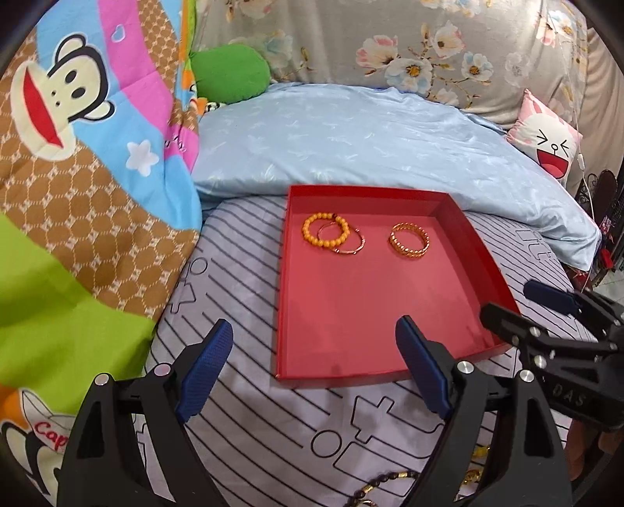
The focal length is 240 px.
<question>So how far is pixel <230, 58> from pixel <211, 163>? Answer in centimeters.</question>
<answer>63.8 cm.</answer>
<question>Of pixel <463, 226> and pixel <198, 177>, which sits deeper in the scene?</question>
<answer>Pixel <198, 177>.</answer>
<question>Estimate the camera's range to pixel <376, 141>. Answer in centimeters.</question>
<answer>46.2 cm.</answer>
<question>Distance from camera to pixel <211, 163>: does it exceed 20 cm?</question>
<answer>Yes.</answer>
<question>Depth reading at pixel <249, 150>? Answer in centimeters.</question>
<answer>39.6 cm.</answer>
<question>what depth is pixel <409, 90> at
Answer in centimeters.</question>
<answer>84.8 cm.</answer>
